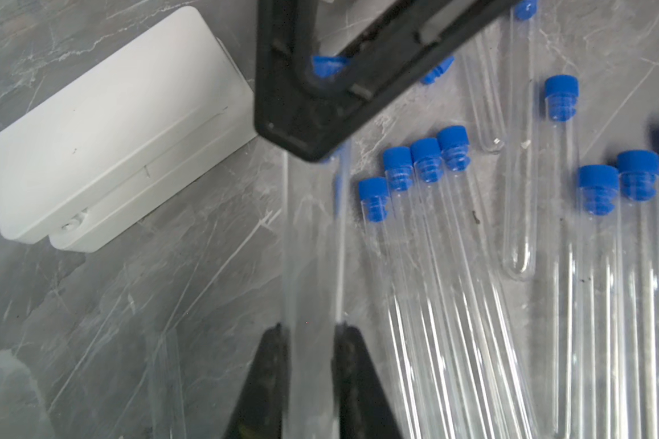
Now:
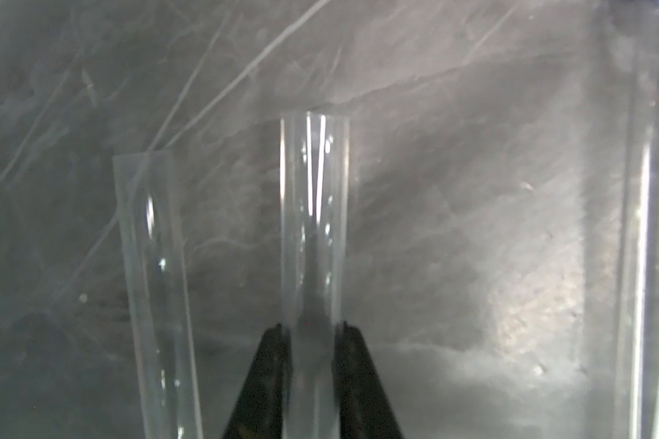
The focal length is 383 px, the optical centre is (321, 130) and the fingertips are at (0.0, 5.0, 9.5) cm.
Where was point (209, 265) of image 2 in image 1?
[196, 396]
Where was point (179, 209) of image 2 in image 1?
[179, 364]
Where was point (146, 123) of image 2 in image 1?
[162, 317]
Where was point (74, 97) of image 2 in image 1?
[123, 310]
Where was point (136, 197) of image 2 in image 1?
[156, 362]
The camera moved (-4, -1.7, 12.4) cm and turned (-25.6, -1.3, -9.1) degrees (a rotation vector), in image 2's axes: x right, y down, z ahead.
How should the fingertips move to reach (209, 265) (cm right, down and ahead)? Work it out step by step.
Same point in image 1: (196, 396)
Lens distortion: small, but non-square pixels can throw off triangulation
Estimated depth: about 10.9 cm
Right of the camera: about -3.2 cm
Down from the camera: about 3.6 cm
From the fingertips = (right, down, depth) - fingertips = (-3.2, 3.6, 10.9) - (0.0, 5.0, 9.5) = (-3.2, -1.4, 1.4) cm
Would closing now pinch that exact spot? no
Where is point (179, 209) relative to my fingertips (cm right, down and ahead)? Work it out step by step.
Same point in image 1: (179, 364)
Lens distortion: small, but non-square pixels can throw off triangulation
Estimated depth: about 11.1 cm
Right of the camera = (x - centre x) * depth / focal length = (179 - 321) * 11.1 / 383 = -4.1 cm
Down from the camera = (y - centre y) * depth / focal length = (209 - 130) * 11.1 / 383 = 2.3 cm
From the fingertips = (right, down, depth) - fingertips = (-4.1, 2.3, 11.1) - (0.0, 5.0, 9.5) = (-4.1, -2.7, 1.6) cm
Would closing now pinch that exact spot? no
